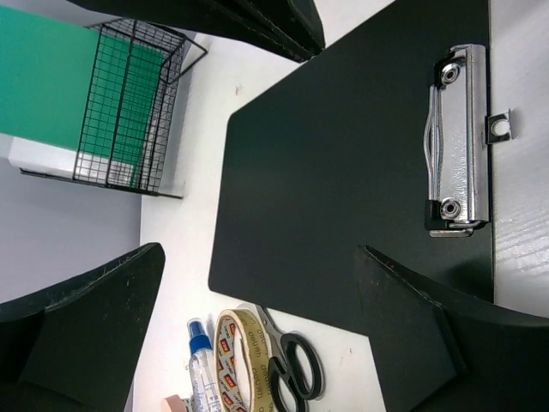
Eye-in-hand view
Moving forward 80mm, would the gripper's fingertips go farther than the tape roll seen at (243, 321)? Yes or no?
Yes.

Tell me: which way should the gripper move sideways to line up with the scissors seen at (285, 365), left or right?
right

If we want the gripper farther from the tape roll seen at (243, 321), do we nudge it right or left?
right

